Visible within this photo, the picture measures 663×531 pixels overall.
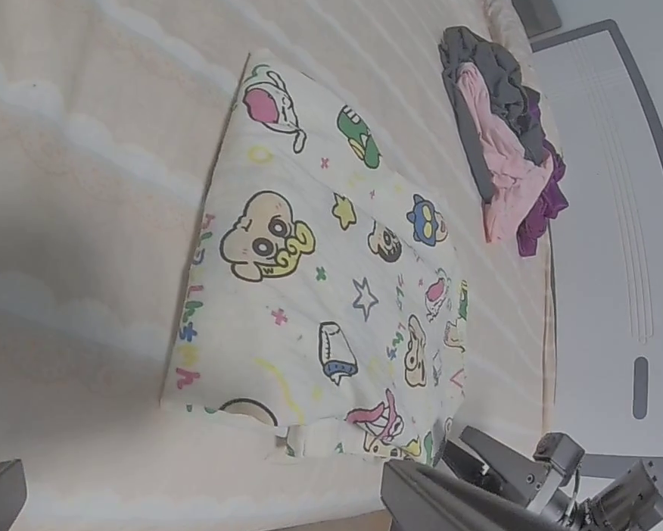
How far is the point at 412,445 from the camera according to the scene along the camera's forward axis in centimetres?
26.9

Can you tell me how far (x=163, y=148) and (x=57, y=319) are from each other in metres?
0.095

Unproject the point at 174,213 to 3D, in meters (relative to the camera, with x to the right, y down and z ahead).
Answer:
(-0.072, -0.025, 0.172)

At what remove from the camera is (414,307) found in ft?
0.966

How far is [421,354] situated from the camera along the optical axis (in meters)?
0.298

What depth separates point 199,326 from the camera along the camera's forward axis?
0.160 metres

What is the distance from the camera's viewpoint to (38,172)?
0.391 ft

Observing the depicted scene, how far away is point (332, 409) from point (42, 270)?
0.142 meters

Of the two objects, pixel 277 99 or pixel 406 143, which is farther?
pixel 406 143

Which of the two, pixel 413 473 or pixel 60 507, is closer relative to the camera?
pixel 413 473

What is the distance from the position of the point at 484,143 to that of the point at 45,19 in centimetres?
62.3

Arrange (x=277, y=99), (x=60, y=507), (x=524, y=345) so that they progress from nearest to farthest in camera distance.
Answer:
(x=60, y=507) < (x=277, y=99) < (x=524, y=345)

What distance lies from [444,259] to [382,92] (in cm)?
17.2

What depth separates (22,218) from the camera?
112 mm

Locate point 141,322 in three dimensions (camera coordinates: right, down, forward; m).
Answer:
(-0.078, 0.024, 0.150)

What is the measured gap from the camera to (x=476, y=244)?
0.584m

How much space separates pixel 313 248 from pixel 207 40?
0.138 meters

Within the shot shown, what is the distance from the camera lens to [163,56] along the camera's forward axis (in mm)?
179

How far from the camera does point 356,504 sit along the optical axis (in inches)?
11.46

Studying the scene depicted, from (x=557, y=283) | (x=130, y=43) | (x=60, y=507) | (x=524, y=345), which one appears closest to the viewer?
(x=60, y=507)

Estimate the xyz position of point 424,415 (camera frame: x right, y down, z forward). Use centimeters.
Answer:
(7.4, 11.0, 29.4)

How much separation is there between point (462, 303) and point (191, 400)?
13.30 inches
